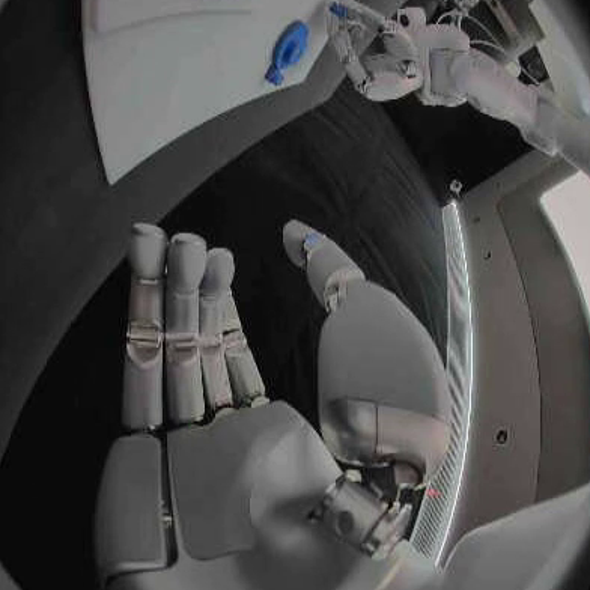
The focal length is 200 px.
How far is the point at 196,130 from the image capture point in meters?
0.197

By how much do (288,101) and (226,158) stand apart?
0.195m

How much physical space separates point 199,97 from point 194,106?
0.010 meters

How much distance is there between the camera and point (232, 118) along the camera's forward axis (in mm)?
246

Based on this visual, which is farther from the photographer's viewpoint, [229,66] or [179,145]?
[179,145]

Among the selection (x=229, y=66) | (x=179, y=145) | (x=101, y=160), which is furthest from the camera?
(x=179, y=145)

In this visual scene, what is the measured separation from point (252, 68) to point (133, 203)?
0.192m

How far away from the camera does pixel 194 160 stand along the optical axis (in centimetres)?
24.4

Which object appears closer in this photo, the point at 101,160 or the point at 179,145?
the point at 101,160

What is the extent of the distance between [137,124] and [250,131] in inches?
11.01

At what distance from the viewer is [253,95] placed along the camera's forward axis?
0.751 ft

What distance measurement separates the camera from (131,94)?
3.26 inches

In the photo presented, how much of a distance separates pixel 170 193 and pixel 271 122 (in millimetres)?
286

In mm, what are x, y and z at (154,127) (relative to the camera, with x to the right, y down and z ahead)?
(-124, -123, 129)

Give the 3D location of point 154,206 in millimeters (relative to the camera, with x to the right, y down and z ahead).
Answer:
(-191, -97, 223)

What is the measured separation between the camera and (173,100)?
0.126 m

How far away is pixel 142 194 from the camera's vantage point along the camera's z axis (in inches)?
7.20

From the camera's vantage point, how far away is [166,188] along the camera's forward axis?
0.738ft

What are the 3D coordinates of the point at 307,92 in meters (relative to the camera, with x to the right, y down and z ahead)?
(0.045, -0.416, 0.422)

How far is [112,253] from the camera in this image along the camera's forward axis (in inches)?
7.33

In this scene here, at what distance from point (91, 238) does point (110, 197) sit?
1.62 inches

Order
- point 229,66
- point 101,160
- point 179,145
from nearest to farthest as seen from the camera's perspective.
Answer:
point 101,160 → point 229,66 → point 179,145
